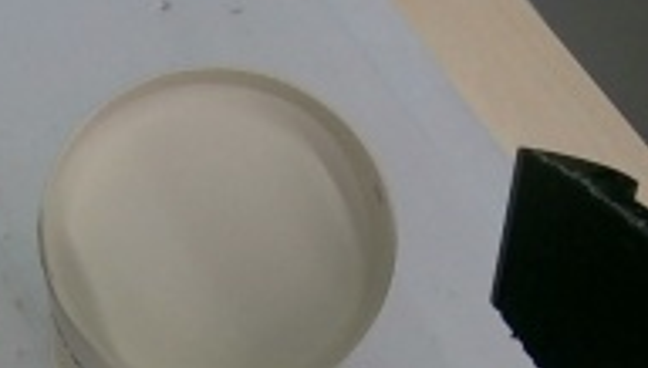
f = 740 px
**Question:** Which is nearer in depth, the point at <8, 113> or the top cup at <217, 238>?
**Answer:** That's the top cup at <217, 238>.

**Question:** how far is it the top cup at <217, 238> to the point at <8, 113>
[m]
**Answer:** Around 0.223 meters.

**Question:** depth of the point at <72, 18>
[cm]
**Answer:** Depth: 32.3 centimeters.

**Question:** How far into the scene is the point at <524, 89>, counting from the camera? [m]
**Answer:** Estimated at 0.377 meters.

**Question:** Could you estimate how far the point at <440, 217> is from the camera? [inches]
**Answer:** Roughly 12.7 inches from the viewpoint.

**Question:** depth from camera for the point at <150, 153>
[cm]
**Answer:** 11.7 centimeters, roughly.

